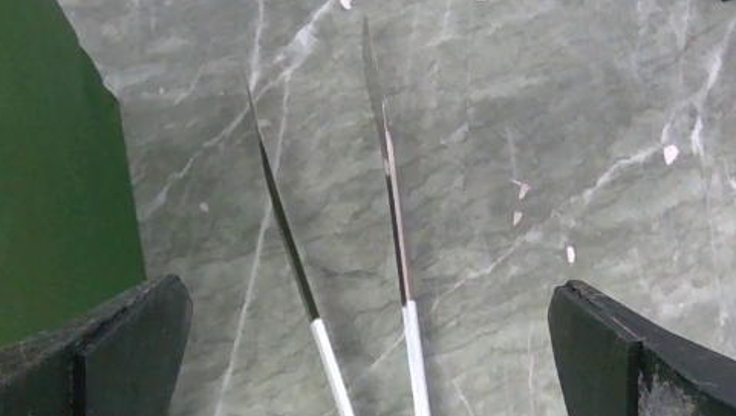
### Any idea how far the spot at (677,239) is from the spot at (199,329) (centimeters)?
Close to 24.0 centimeters.

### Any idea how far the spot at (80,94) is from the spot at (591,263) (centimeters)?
Close to 24.9 centimeters.

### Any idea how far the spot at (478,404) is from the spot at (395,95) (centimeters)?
Close to 16.5 centimeters.

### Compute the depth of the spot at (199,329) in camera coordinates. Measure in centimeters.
It's 33.1 centimeters away.

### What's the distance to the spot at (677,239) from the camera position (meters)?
That's 0.320 meters.

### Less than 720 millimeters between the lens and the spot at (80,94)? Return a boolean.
true

